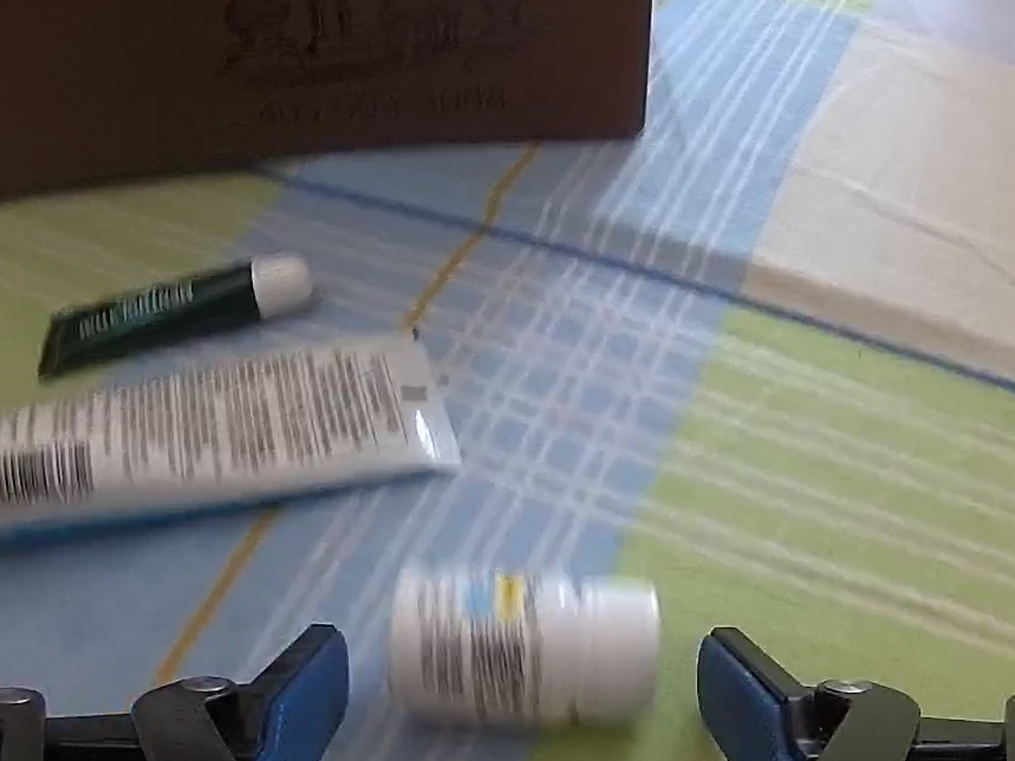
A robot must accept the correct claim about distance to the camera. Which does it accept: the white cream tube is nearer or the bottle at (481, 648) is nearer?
the bottle is nearer
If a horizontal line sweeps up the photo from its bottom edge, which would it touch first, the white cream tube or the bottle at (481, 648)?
the bottle
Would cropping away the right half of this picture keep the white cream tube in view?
yes
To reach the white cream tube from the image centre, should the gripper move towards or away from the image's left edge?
towards
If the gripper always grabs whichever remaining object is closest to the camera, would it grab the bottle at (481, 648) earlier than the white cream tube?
yes
